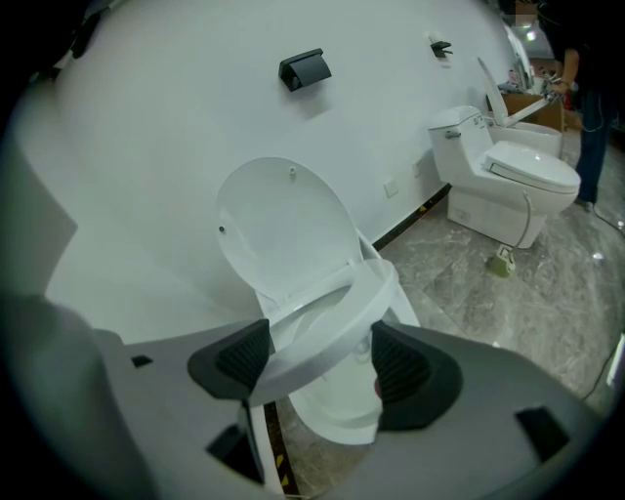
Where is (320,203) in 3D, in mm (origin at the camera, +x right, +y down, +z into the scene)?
(5, -112, 359)

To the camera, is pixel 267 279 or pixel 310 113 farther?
pixel 310 113

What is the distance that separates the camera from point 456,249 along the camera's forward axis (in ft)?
2.155

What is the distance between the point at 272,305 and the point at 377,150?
846 millimetres

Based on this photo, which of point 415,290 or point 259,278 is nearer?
point 259,278

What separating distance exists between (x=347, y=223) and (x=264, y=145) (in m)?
0.483

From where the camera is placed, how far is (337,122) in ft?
1.764

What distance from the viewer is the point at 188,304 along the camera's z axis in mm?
607

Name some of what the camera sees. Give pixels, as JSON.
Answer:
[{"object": "seat", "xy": [332, 322]}]

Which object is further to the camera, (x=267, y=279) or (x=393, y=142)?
(x=393, y=142)

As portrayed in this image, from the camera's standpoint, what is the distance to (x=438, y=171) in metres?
0.627

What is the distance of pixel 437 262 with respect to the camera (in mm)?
691

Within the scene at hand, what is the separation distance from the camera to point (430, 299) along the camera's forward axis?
1.964 ft

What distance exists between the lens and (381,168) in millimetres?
699

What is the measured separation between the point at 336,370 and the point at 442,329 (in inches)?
19.37

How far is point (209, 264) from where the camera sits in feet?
2.208

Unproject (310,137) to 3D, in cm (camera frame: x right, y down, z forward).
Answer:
(-3.8, -47.7, 54.5)

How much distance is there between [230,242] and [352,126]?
703 mm
